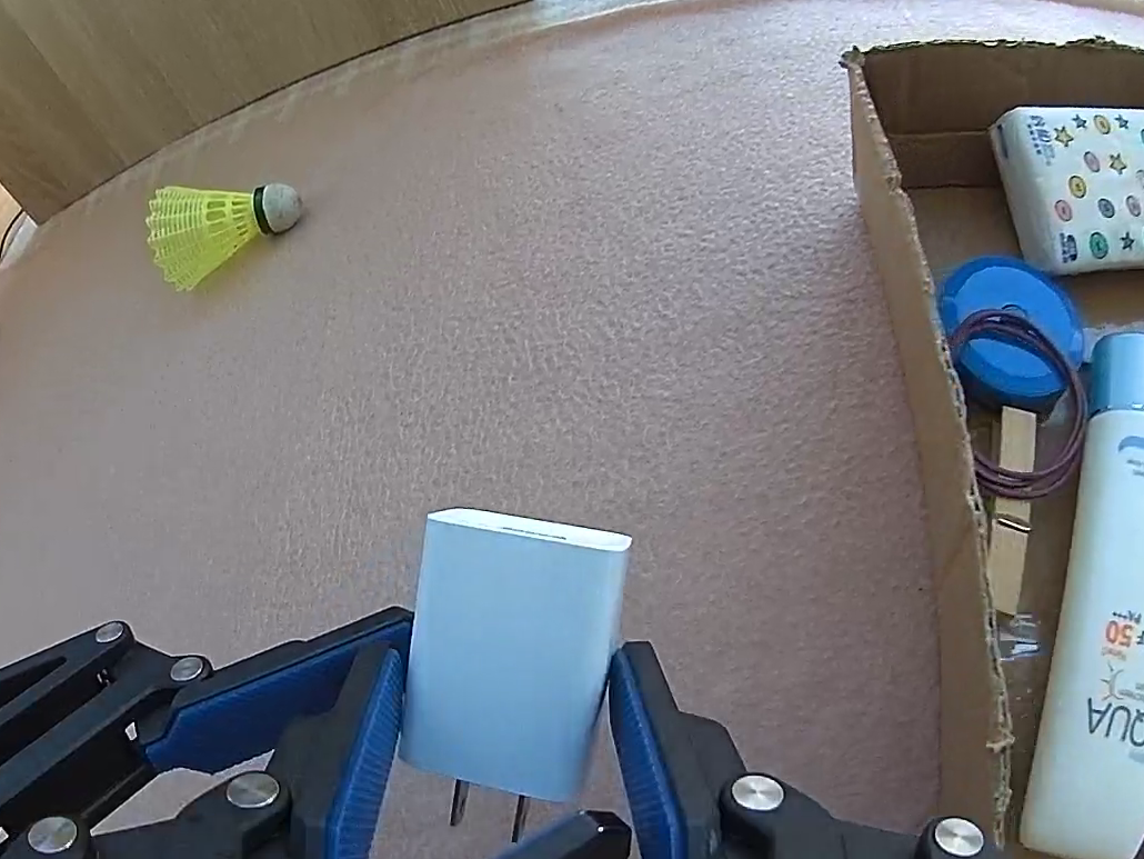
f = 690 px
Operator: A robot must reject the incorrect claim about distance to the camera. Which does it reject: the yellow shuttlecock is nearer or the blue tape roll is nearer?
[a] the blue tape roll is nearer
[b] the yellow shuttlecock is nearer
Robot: [b] the yellow shuttlecock is nearer
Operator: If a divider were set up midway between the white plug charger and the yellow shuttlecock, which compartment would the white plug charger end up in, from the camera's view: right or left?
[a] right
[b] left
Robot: [a] right
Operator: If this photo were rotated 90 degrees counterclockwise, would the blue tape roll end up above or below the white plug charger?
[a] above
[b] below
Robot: [a] above
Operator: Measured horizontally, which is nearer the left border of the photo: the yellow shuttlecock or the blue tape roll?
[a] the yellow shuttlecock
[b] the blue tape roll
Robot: [a] the yellow shuttlecock
